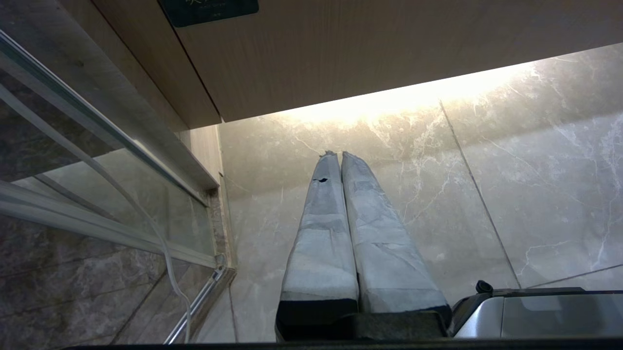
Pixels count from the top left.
measured depth of the spot at pixel (x=493, y=81): 81.9 cm.
the spot at pixel (x=314, y=138) / the spot at pixel (x=37, y=204) distance: 59.7 cm.
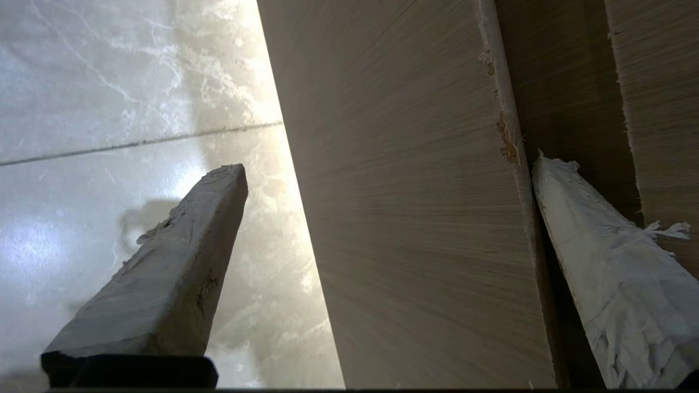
measured depth of the spot at pixel (x=310, y=286): 56.0 cm.
the spot at pixel (x=374, y=237) / the spot at pixel (x=92, y=69) distance: 46.2 cm.
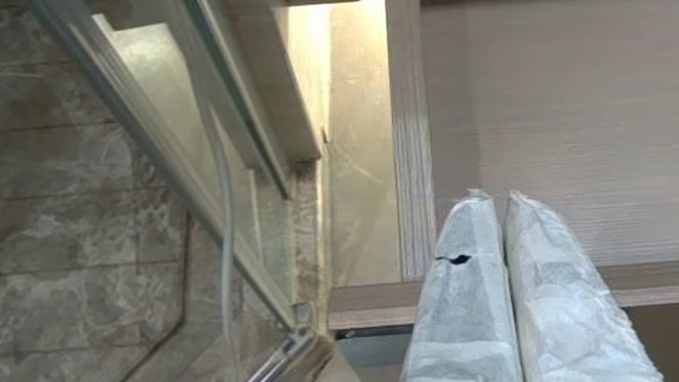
measured depth of the spot at pixel (x=113, y=317): 70.9 cm.
the spot at pixel (x=222, y=176) / the spot at pixel (x=28, y=178) distance: 37.7 cm.
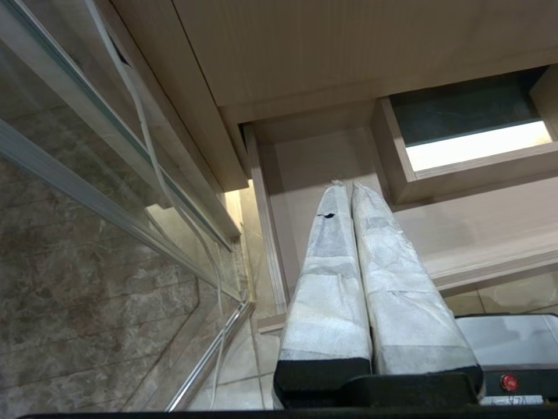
measured depth of the spot at pixel (x=343, y=43): 48.0 cm.
the spot at pixel (x=311, y=84) / the spot at pixel (x=492, y=227) distance: 44.6 cm.
